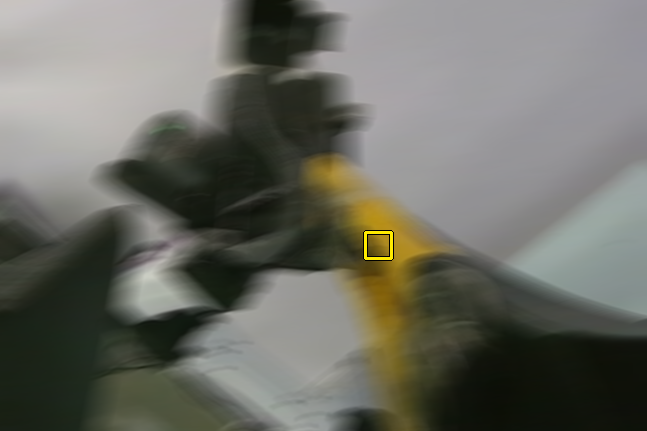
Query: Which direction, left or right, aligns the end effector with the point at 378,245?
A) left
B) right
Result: B
